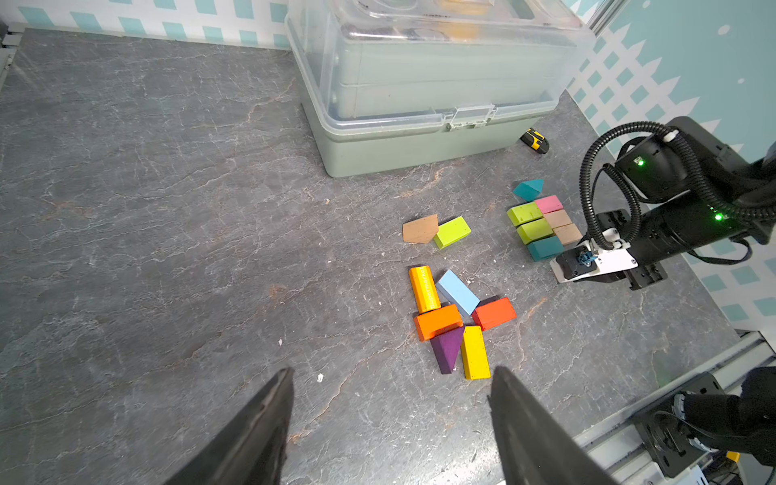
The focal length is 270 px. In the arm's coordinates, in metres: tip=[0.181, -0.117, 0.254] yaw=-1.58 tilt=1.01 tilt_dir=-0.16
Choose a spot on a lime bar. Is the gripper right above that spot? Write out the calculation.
Lime bar: at (452, 232)
Going straight down, the gripper lands at: (339, 398)
Offset right in the image ≈ 0.153 m
Offset up in the image ≈ 0.210 m
Image right, in the arm's axes = (cos(yaw), sin(yaw)) = (cos(-1.58), sin(-1.58)) = (-0.009, -1.000)
Image up, in the arm's axes = (-sin(yaw), cos(yaw)) = (1.000, -0.009)
Move = offset right * image right + offset up * image up = 0.153 * (-0.009, -1.000) + 0.210 * (1.000, -0.009) = (0.209, -0.155) m
New position = tip + move = (0.181, -0.117) + (0.209, -0.155) = (0.390, -0.272) m
Length of the move = sqrt(0.209^2 + (-0.155)^2) = 0.260 m
Lined up (within 0.02 m)? 0.260 >= 0.02, so no
